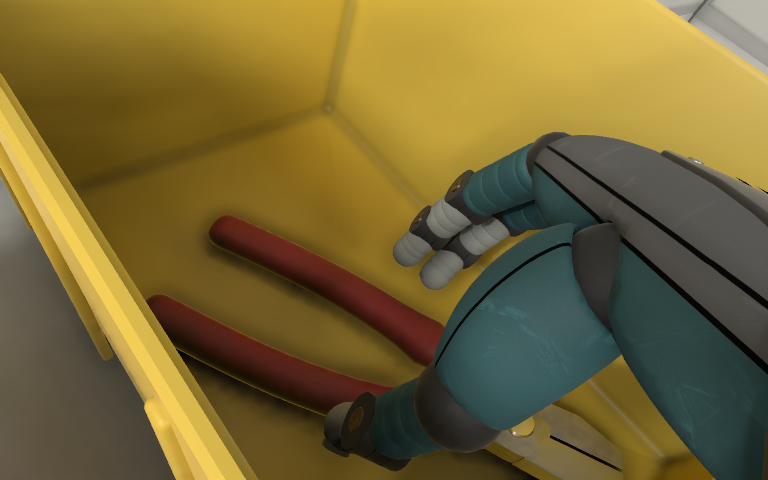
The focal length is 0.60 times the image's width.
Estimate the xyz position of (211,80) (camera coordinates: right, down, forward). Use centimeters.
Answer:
(-7.0, -6.5, 19.0)

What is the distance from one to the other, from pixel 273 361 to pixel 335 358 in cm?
2.8

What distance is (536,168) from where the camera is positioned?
106 mm

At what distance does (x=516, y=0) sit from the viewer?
15.4cm

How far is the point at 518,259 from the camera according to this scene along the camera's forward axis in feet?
0.261

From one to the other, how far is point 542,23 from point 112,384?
0.181 meters

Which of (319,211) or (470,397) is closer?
(470,397)

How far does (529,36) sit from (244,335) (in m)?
0.138

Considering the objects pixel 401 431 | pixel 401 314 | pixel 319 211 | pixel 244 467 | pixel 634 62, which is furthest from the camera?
pixel 319 211

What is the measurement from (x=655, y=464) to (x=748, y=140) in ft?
0.418

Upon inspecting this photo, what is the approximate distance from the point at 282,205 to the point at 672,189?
0.162 m

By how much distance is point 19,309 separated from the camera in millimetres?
157

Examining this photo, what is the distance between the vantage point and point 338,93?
0.792 ft

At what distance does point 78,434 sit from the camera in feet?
0.462

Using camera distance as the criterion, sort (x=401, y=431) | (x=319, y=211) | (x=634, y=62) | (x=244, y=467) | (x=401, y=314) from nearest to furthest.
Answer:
(x=244, y=467) → (x=401, y=431) → (x=634, y=62) → (x=401, y=314) → (x=319, y=211)

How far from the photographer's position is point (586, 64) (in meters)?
0.146

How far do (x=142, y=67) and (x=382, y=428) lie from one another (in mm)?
148

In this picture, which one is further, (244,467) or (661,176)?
(661,176)

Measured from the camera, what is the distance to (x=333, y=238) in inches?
8.01

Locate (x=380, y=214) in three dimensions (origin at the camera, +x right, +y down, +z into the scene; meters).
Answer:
(-0.002, -0.012, 0.219)

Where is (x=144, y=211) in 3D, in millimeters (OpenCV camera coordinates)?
(-95, -11, 186)

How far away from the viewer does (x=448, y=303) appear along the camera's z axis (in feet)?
0.655

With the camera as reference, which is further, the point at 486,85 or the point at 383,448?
the point at 486,85
